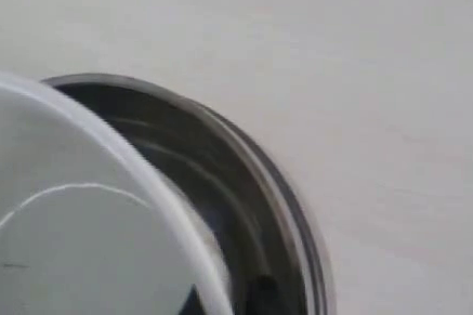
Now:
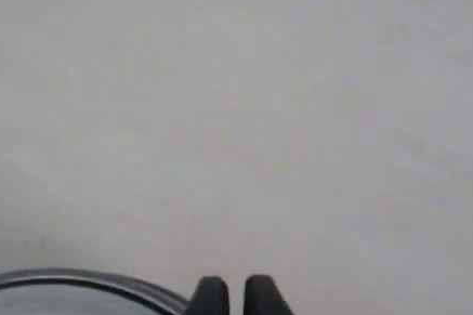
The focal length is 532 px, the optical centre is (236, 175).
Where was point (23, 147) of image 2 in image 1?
[64, 25]
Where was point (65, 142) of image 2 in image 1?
[100, 14]
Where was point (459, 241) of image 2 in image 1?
out of view
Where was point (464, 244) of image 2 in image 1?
out of view
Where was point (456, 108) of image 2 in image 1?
out of view
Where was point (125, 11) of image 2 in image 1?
out of view
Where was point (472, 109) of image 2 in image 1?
out of view
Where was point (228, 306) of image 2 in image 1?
on the gripper
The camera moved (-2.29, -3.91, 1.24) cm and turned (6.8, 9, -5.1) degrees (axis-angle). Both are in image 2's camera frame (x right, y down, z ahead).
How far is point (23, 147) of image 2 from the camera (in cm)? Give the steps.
Match in image 1: (64, 25)
Lens distortion: small
Without the rotation = (64, 25) rotated by (-6.8, -9, 5.1) degrees = (-15, 65)
Parallax in y = 65 − 147 = -82 px
Pixels from centre = 65 − 175 = -110 px
Depth = (focal length × move down − pixels from centre × move ahead) ÷ parallax = (532 × (-3.91) − (-110) × 1.24) ÷ (-82) = (-2080.12 − (-136.4)) ÷ (-82) = -1943.72 ÷ (-82) = 23.7 cm
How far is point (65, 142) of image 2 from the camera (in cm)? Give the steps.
Match in image 1: (100, 14)
Lens distortion: small
Without the rotation = (100, 14) rotated by (-6.8, -9, 5.1) degrees = (25, 59)
Parallax in y = 59 − 142 = -83 px
Pixels from centre = 59 − 175 = -116 px
Depth = (focal length × move down − pixels from centre × move ahead) ÷ parallax = (532 × (-3.91) − (-116) × 1.24) ÷ (-83) = (-2080.12 − (-143.84)) ÷ (-83) = -1936.28 ÷ (-83) = 23.3 cm
